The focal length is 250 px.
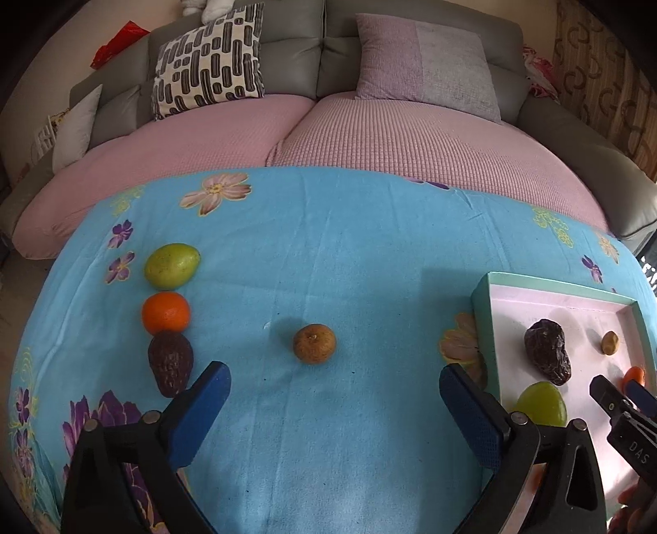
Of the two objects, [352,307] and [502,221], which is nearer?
[352,307]

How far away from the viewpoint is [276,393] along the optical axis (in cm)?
14.4

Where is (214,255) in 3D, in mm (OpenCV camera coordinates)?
(-105, -31, 205)

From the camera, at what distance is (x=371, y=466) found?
0.118 meters

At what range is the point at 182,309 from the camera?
0.525 feet

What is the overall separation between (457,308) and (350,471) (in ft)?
0.453

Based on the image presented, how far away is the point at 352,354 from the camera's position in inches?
6.30

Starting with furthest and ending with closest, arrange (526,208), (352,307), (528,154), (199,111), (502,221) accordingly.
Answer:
(199,111), (528,154), (526,208), (502,221), (352,307)

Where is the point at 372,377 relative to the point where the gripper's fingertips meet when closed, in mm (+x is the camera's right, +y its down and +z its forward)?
(25, 21, 20)

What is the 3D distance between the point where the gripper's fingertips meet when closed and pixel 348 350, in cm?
3.3

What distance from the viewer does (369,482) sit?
0.112m

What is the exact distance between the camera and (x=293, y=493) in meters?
0.108

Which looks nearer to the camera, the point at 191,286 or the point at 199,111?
the point at 191,286

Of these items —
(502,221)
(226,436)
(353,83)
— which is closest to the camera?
(226,436)

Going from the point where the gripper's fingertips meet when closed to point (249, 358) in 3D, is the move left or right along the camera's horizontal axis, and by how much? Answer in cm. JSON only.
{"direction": "left", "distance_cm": 5.5}

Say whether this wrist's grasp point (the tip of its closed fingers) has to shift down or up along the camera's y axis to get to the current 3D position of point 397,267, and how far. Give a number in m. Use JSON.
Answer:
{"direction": "up", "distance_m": 0.053}

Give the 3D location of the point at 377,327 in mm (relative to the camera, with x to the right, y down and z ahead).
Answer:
(31, 26, 170)

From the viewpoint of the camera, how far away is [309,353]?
0.144 metres

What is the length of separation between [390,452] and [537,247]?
0.859 ft

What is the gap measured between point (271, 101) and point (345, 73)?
0.872 feet

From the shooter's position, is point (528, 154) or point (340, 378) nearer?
point (340, 378)

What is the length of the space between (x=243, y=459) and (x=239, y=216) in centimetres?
21.0

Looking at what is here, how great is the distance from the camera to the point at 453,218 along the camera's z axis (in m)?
0.233

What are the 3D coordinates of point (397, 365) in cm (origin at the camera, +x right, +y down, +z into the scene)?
(4.2, 4.9, 15.5)

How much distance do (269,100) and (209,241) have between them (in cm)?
58.6

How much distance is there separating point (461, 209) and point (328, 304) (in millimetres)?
186

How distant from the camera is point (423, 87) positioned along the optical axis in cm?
44.4
